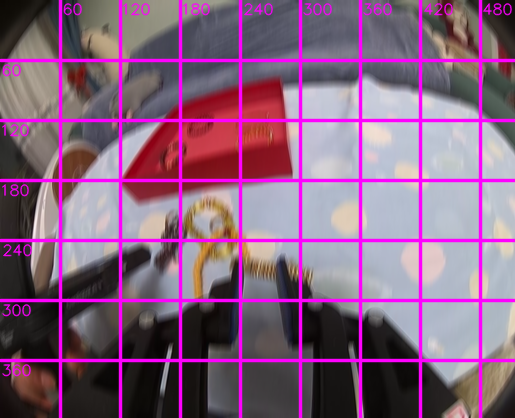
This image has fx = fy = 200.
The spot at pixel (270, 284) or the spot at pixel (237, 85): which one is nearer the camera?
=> spot at pixel (270, 284)
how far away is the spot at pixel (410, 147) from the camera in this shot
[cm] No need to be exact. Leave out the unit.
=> 20
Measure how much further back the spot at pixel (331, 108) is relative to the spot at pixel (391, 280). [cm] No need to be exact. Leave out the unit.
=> 17
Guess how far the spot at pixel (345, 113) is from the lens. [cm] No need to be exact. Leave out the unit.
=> 27
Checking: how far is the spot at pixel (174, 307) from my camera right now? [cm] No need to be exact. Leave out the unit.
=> 16
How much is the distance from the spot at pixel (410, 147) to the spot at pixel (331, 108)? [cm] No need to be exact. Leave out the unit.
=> 16
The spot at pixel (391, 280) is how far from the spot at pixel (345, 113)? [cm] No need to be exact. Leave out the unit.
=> 26
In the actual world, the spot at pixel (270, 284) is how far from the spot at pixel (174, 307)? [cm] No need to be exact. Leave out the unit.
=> 10
